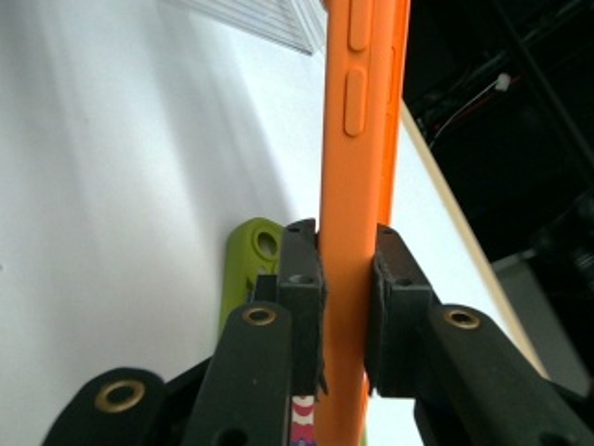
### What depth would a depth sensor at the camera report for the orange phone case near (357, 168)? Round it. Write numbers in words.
three inches

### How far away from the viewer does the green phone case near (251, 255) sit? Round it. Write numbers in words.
seven inches

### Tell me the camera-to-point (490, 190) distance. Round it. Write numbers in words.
fifty-five inches

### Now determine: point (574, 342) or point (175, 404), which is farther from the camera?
point (574, 342)

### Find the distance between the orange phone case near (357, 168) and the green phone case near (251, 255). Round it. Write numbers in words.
five inches

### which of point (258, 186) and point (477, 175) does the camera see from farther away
point (477, 175)

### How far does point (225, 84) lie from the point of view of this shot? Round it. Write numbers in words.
ten inches

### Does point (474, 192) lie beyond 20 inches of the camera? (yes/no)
yes

